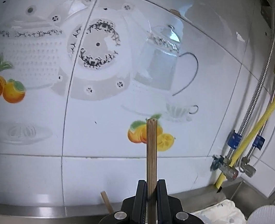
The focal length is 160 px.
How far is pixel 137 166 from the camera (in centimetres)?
28.1

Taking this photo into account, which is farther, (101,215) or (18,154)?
(101,215)

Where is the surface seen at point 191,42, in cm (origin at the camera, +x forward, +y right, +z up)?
(24.4, 8.7, 12.2)

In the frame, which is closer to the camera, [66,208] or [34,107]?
[34,107]

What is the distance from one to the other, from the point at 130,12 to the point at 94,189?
289 millimetres

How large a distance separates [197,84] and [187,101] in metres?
0.037

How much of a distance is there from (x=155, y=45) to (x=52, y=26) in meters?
0.146

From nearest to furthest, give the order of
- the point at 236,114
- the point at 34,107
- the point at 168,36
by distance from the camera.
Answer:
the point at 34,107 < the point at 168,36 < the point at 236,114

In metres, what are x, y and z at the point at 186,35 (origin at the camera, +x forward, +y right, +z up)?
(0.235, 0.075, 0.130)

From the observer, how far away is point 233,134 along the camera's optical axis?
0.353 metres

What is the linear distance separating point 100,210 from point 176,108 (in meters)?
0.236

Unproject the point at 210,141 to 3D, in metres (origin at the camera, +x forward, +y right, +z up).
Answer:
(0.351, 0.175, -0.067)

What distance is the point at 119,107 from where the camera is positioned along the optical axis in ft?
0.762

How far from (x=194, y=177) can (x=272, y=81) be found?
44.3 centimetres

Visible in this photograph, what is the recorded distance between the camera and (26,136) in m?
0.183

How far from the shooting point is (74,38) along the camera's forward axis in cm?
17.6

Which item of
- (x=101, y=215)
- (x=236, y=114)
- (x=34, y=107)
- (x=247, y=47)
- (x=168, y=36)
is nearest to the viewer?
(x=34, y=107)

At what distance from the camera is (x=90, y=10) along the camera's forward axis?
171mm

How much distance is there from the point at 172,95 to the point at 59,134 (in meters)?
0.185

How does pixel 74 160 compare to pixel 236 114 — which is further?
pixel 236 114

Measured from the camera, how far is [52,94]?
186mm

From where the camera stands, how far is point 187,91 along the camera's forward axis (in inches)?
10.74

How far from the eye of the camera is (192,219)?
0.066m
